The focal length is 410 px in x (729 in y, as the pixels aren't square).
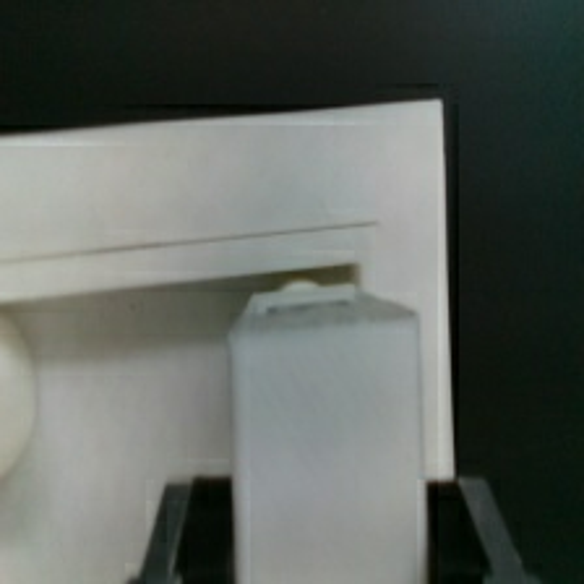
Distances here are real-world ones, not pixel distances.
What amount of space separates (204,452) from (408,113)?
0.097 metres

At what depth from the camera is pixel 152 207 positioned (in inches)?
4.82

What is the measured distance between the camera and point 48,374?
0.496ft

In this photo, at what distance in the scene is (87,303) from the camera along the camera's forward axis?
150 mm

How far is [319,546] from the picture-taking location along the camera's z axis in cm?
7.0

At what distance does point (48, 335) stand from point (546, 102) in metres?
0.188

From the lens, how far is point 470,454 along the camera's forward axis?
155 mm

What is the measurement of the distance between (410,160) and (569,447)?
0.094 metres

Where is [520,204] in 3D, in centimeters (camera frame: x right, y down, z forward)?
(8.2, -1.7, 15.2)

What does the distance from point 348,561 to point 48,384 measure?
0.421 feet

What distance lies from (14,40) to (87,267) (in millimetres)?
67

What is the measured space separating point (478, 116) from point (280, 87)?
73mm

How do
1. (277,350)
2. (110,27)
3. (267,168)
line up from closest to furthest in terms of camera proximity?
(277,350), (267,168), (110,27)

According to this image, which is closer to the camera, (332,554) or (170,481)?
(332,554)

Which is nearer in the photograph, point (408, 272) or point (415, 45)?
point (408, 272)

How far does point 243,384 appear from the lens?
0.070 meters

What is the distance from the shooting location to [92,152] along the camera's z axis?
12.2 cm

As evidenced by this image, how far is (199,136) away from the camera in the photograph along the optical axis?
122mm

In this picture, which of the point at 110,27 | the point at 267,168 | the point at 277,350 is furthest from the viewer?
the point at 110,27

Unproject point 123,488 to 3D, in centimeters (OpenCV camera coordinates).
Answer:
(-6.4, 4.2, 15.2)

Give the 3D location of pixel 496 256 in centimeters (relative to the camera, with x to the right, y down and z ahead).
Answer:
(7.4, -0.6, 15.3)

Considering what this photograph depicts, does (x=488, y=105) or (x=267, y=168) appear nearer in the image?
(x=267, y=168)

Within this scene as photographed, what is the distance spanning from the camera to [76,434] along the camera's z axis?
152mm
